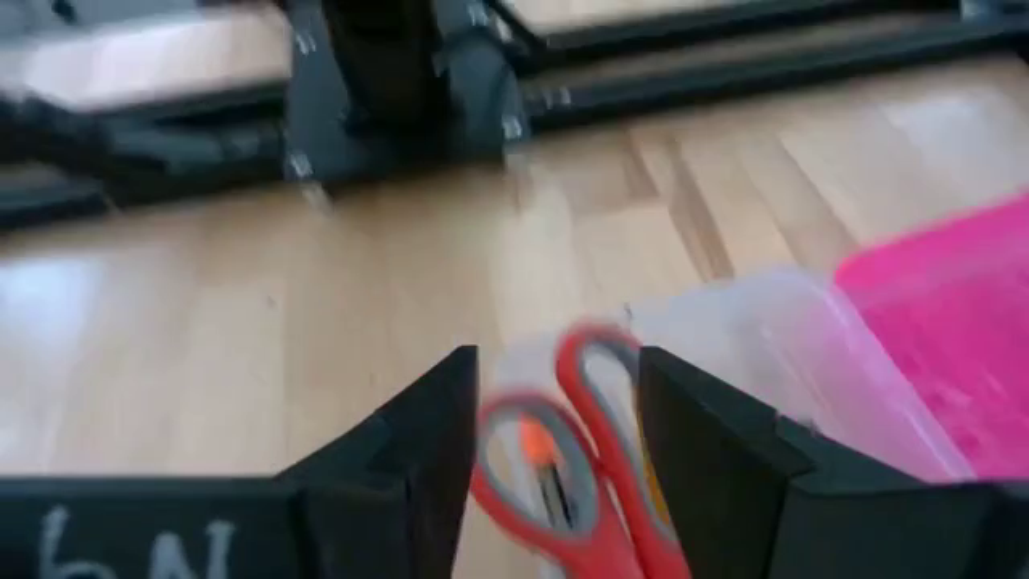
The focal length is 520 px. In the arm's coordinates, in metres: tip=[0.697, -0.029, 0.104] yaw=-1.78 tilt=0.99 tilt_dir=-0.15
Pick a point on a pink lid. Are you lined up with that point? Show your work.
Pink lid: pixel (949, 306)
Going straight down, the gripper lands at: (564, 504)
Offset right in the picture: about 0.159 m
Offset up in the picture: about 0.070 m
Picture right, in the arm's axes = (cos(yaw), sin(yaw)) = (cos(-1.78), sin(-1.78)) = (-0.208, -0.978)
Picture up, in the arm's axes = (-sin(yaw), cos(yaw)) = (0.978, -0.208)
Move = offset right * picture right + offset up * picture up = 0.159 * (-0.208, -0.978) + 0.070 * (0.978, -0.208) = (0.035, -0.170) m
Goal = tip + move = (0.697, -0.029) + (0.035, -0.170) = (0.732, -0.199) m
Distance to move = sqrt(0.035^2 + (-0.170)^2) = 0.174 m
Lined up (within 0.02 m)? 0.174 >= 0.02, so no
